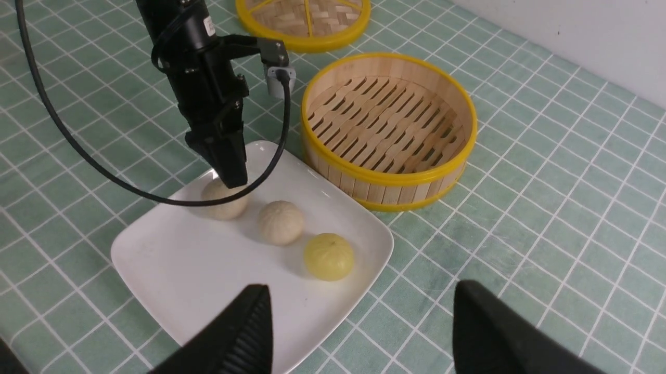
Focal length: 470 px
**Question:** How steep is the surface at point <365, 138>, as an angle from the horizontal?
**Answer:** 0°

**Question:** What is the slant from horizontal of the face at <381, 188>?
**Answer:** 90°

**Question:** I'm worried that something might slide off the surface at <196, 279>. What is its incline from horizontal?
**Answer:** 0°

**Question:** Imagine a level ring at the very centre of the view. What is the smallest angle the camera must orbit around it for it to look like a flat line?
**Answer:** 52°

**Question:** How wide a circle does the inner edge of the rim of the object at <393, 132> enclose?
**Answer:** 0.216 metres

